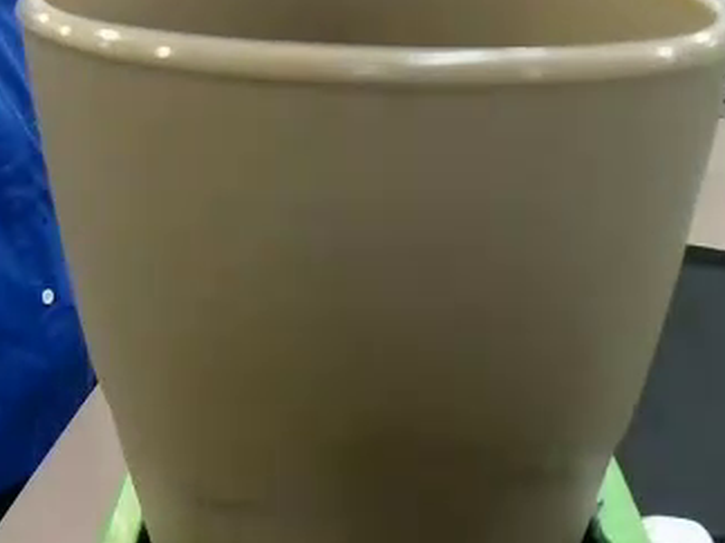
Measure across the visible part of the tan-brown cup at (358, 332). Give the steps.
Actual span ≈ 6.1 cm
Endpoints: (86, 332), (658, 332)
Span in pixels = 658 - 86 = 572 px
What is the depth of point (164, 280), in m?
0.07
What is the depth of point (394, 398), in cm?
7.1
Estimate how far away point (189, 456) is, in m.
0.08
